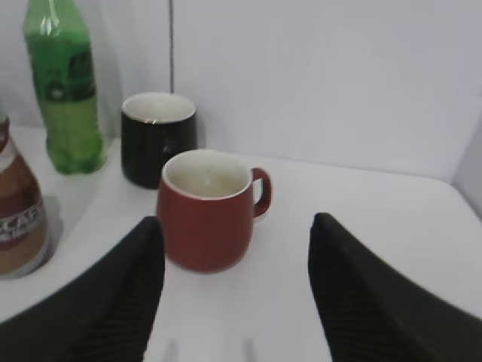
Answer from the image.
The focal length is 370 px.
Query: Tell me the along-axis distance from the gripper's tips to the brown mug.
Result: 6.4 inches
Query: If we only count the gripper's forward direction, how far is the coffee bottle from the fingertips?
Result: 5.8 inches
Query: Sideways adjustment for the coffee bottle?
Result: left 6.5 inches
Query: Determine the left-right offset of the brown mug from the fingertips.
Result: left 0.9 inches
